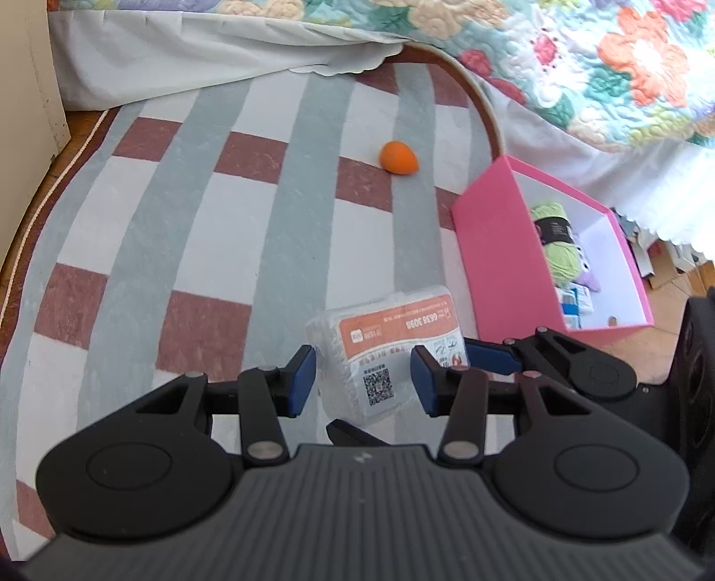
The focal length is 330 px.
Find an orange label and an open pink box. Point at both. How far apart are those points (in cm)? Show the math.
Orange label: pixel (402, 323), depth ≈ 16.1 cm
Open pink box: pixel (505, 268), depth ≈ 31.0 cm
Offset across the image ≈ 12.7 cm
Depth offset = 31.0 − 16.1 = 14.9 cm
Distance = √(offset across the image² + depth offset²) = √(12.7² + 14.9²) = 19.6 cm
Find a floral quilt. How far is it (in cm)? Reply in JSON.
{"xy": [603, 67], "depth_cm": 27.2}
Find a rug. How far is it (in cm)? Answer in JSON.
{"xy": [179, 224], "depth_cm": 27.3}
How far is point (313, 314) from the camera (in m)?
0.285
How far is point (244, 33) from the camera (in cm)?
30.4
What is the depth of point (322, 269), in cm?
30.7
